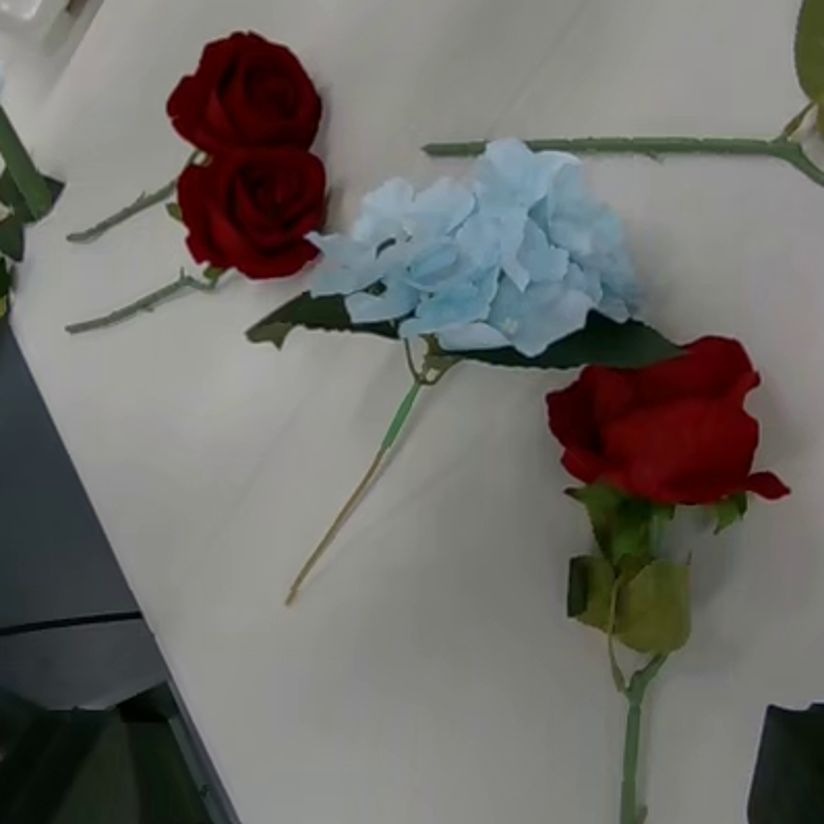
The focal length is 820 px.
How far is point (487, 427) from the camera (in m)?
0.411
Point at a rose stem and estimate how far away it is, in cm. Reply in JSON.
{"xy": [632, 818], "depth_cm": 33.3}
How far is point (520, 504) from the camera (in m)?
0.393
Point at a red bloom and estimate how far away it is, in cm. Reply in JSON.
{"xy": [692, 429], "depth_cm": 29.6}
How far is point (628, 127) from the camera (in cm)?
39.3
